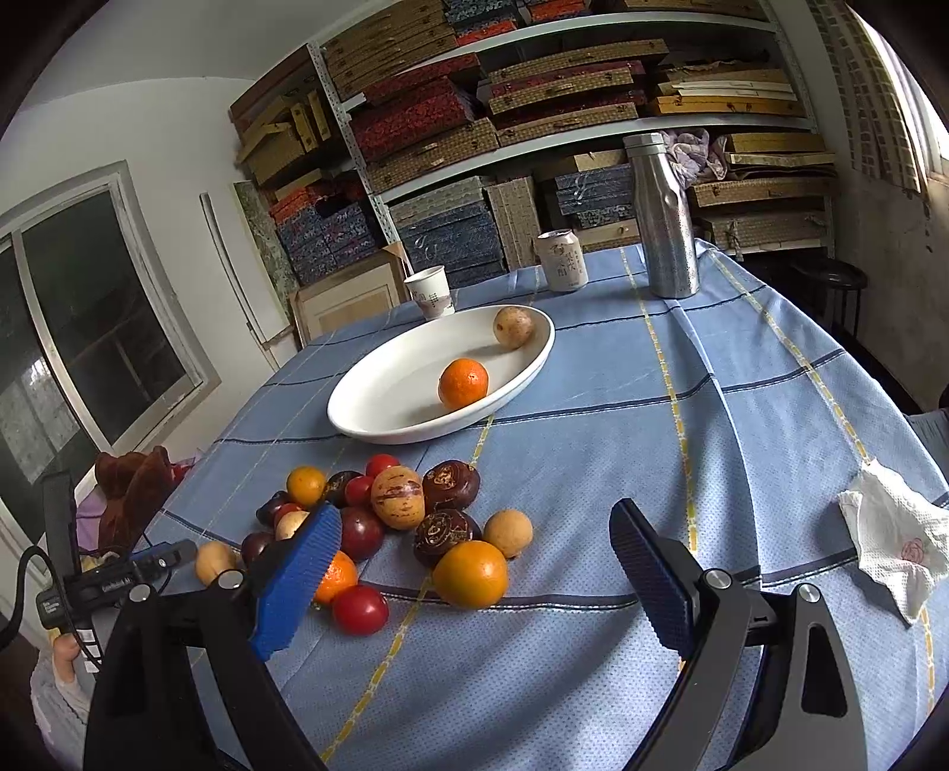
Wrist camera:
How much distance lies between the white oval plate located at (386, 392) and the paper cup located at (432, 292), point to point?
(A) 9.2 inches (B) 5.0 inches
(A) 9.2 inches
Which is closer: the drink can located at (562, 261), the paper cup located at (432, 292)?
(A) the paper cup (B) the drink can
(B) the drink can
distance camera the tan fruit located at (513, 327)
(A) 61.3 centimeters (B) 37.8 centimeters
(B) 37.8 centimeters
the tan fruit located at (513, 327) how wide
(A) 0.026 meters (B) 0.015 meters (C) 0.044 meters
(C) 0.044 meters
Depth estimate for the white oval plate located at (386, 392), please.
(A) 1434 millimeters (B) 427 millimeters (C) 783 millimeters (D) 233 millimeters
(B) 427 millimeters
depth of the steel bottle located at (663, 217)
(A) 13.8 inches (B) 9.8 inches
(A) 13.8 inches
